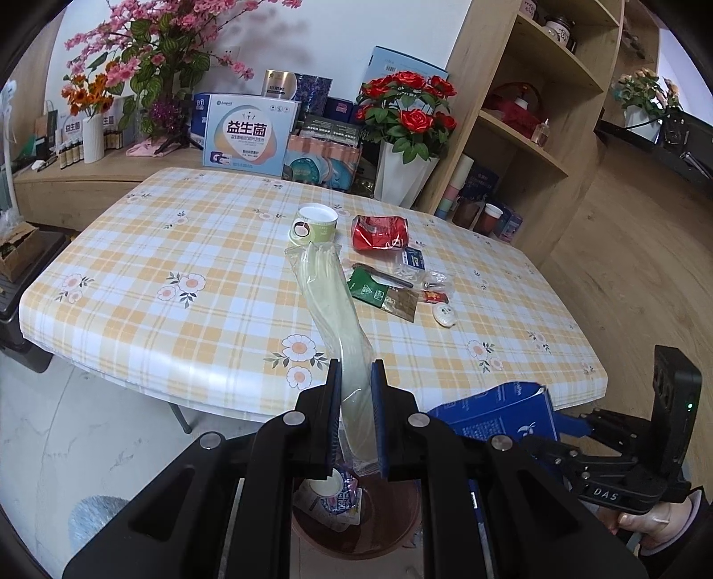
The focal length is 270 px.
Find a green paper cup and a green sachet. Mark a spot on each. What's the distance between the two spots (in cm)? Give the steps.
Green paper cup: at (313, 223), depth ≈ 42.8 cm
Green sachet: at (368, 289), depth ≈ 39.3 cm
Offset across the image ≈ 13.8 cm
Depth offset = 42.8 - 39.3 = 3.5 cm
Straight-line distance = √(offset across the image² + depth offset²) = √(13.8² + 3.5²) = 14.2 cm
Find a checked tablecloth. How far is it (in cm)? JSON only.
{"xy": [179, 250], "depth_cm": 35.8}
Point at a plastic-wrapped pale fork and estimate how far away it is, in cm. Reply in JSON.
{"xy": [331, 307], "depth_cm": 14.8}
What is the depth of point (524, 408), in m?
0.180
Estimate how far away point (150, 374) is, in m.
0.227
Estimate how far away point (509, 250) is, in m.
0.802
